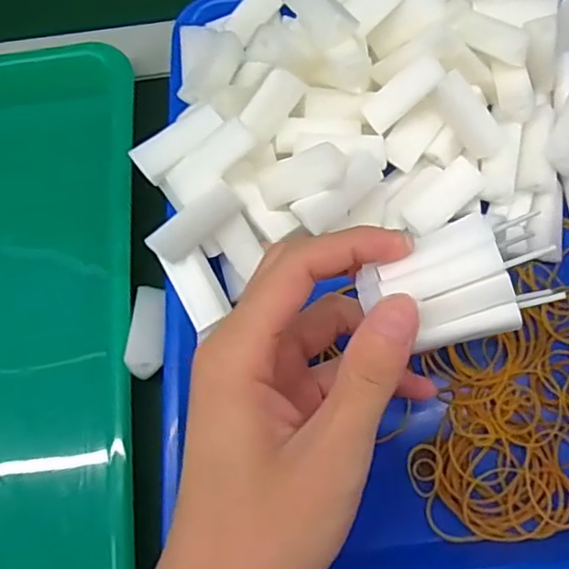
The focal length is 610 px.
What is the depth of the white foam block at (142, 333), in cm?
30.7
